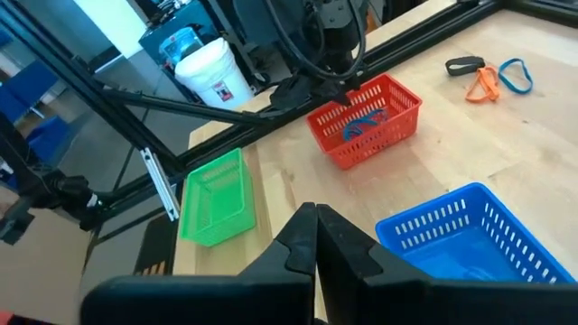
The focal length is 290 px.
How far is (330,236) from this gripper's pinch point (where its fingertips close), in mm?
29

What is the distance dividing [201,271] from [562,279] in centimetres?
41.7

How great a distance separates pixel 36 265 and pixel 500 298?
8.209ft

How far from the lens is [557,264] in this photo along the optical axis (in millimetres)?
217

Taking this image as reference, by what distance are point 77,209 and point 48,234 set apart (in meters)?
1.89

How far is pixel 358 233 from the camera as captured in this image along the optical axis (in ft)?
0.26

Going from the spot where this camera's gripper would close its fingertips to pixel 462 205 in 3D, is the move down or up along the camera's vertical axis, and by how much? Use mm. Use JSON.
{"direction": "down", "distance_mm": 23}

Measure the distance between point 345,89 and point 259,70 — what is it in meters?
2.27

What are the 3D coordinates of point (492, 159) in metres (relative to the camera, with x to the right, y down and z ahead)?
(0.249, -0.007, 0.357)

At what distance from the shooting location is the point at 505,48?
0.47 m

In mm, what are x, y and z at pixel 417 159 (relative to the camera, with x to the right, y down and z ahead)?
(178, -8, 407)

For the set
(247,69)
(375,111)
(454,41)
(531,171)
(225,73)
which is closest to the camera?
(531,171)

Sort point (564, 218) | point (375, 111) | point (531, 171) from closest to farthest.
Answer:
point (564, 218), point (531, 171), point (375, 111)

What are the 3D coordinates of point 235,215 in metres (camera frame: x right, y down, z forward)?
(-0.079, 0.072, 0.421)

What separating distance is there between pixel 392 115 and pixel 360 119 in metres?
0.05

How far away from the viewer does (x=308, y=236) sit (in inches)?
3.01

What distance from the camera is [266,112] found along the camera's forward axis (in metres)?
0.62

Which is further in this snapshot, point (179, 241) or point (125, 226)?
point (125, 226)

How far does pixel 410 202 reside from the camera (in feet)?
1.21

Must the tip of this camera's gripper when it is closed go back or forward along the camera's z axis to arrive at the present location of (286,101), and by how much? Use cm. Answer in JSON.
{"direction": "forward", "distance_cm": 24.3}

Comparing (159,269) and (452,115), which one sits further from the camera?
(159,269)

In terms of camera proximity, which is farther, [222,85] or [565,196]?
[222,85]

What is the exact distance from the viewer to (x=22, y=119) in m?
3.29

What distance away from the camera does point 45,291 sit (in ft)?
5.86

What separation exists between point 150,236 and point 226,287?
2.22m

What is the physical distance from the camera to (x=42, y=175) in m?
0.60

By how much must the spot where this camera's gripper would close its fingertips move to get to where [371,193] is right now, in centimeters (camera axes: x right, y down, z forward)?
(10.2, 2.1, 29.4)
